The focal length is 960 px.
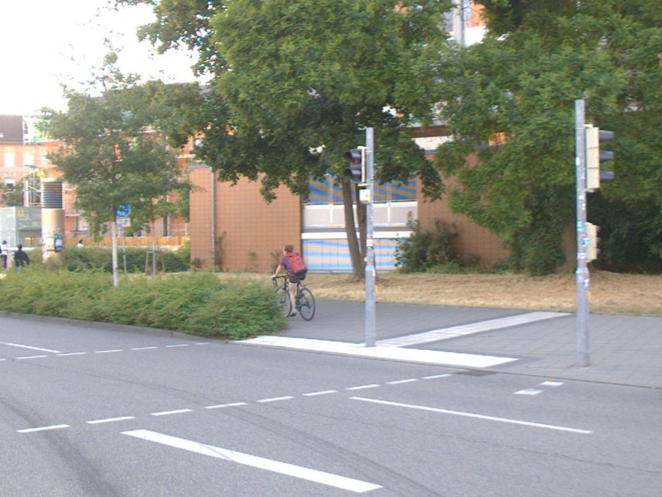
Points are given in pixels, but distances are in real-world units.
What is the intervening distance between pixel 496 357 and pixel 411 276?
1691 cm

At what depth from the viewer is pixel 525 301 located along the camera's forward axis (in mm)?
21203

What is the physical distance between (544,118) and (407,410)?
1229 centimetres

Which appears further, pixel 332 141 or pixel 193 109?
pixel 193 109

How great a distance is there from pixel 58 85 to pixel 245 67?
4199mm

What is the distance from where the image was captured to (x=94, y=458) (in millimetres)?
7392

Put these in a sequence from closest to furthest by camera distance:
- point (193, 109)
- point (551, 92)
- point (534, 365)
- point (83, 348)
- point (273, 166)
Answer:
point (534, 365) < point (83, 348) < point (551, 92) < point (193, 109) < point (273, 166)

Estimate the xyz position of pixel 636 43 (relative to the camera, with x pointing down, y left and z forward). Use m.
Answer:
(-4.49, -7.04, 21.96)

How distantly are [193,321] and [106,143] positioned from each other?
5077 mm

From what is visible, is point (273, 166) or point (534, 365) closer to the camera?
point (534, 365)

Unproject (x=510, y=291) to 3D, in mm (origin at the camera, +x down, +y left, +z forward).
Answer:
(1011, -4439, 23534)

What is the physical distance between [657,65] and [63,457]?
58.4 feet

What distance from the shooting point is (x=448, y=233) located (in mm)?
38501

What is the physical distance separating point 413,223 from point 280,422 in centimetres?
2977

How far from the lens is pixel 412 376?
1235 centimetres

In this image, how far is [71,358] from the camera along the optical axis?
1487 centimetres

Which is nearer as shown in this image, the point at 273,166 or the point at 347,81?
the point at 347,81

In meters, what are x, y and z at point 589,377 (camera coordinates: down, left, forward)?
(1.54, -3.26, 12.03)

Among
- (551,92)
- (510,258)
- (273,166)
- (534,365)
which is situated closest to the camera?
(534,365)

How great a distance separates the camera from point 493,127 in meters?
21.7

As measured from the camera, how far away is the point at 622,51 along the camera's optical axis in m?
22.1

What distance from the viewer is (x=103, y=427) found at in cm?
871

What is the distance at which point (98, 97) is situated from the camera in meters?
22.5
